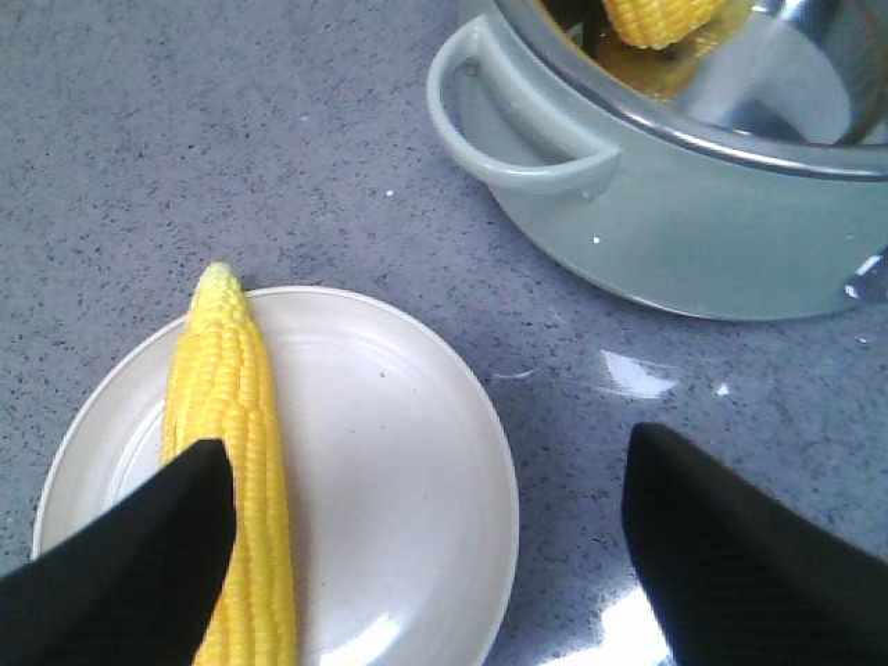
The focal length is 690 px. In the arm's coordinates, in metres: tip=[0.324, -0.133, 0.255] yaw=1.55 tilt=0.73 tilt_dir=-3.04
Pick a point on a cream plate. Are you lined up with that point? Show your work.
Cream plate: at (403, 472)
Going straight down, the gripper lands at: (460, 523)
Gap right in the image ≈ -0.025 m
Gap up in the image ≈ 0.021 m
Image right, in the arm's axes = (cos(yaw), sin(yaw)) = (cos(1.55), sin(1.55)) = (0.021, 1.000)
Image up, in the arm's axes = (-sin(yaw), cos(yaw)) = (-1.000, 0.021)
Move = gap right × image right + gap up × image up = -0.025 × (0.021, 1.000) + 0.021 × (-1.000, 0.021) = (-0.022, -0.025) m
Target = tip + move = (0.324, -0.133) + (-0.022, -0.025) = (0.302, -0.158) m
Distance to move = √((-0.022)² + (-0.025)²) = 0.033 m
Lined up (within 0.02 m)? 0.033 ≥ 0.02, so no
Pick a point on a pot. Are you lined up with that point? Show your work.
Pot: at (686, 211)
Going straight down, the gripper lands at: (460, 523)
Gap right in the image ≈ 0.078 m
Gap up in the image ≈ 0.095 m
Image right, in the arm's axes = (cos(yaw), sin(yaw)) = (cos(1.55), sin(1.55)) = (0.021, 1.000)
Image up, in the arm's axes = (-sin(yaw), cos(yaw)) = (-1.000, 0.021)
Move = gap right × image right + gap up × image up = 0.078 × (0.021, 1.000) + 0.095 × (-1.000, 0.021) = (-0.093, 0.080) m
Target = tip + move = (0.324, -0.133) + (-0.093, 0.080) = (0.231, -0.053) m
Distance to move = √((-0.093)² + 0.080²) = 0.123 m
Lined up (within 0.02 m)? 0.123 ≥ 0.02, so no
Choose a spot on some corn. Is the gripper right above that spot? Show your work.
Corn: at (219, 391)
Going straight down, the gripper lands at: (460, 523)
Gap right in the image ≈ -0.094 m
Gap up in the image ≈ 0.048 m
Image right, in the arm's axes = (cos(yaw), sin(yaw)) = (cos(1.55), sin(1.55)) = (0.021, 1.000)
Image up, in the arm's axes = (-sin(yaw), cos(yaw)) = (-1.000, 0.021)
Move = gap right × image right + gap up × image up = -0.094 × (0.021, 1.000) + 0.048 × (-1.000, 0.021) = (-0.050, -0.093) m
Target = tip + move = (0.324, -0.133) + (-0.050, -0.093) = (0.274, -0.226) m
Distance to move = √((-0.050)² + (-0.093)²) = 0.106 m
Lined up (within 0.02 m)? 0.106 ≥ 0.02, so no
